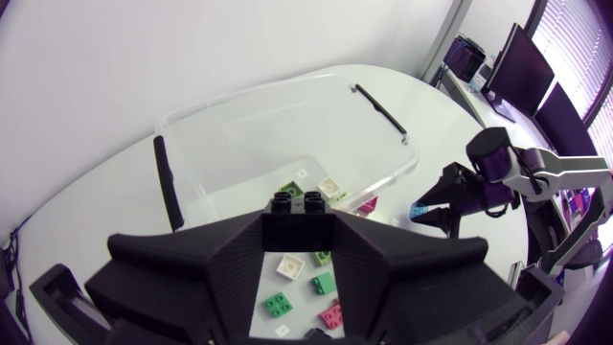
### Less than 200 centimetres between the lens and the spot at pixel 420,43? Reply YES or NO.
YES

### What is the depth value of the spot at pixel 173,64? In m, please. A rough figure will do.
0.35 metres

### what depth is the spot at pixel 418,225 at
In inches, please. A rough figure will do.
15 inches

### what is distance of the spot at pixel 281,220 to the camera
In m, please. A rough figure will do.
0.10 metres

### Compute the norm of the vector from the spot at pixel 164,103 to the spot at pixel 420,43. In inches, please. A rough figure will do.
55 inches

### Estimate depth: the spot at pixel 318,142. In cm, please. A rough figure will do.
42 centimetres

